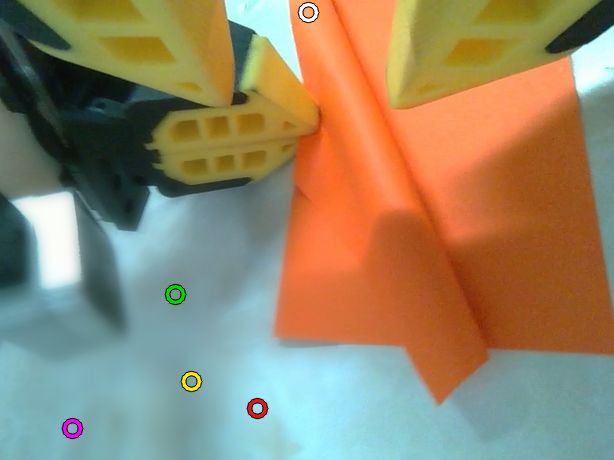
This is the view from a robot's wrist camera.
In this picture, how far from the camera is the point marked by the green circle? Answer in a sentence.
Measured from the camera, the point marked by the green circle is 0.201 m away.
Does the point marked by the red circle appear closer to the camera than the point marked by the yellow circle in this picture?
yes
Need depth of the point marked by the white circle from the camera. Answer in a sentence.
From the viewpoint of this photo, the point marked by the white circle is 0.161 m away.
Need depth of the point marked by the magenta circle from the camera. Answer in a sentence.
The point marked by the magenta circle is at a depth of 0.242 m.
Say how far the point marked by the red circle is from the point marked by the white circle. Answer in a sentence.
The segment joining the point marked by the red circle and the point marked by the white circle has a length of 0.160 m.
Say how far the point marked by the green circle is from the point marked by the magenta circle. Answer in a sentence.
The Euclidean distance from the point marked by the green circle to the point marked by the magenta circle measures 0.133 m.
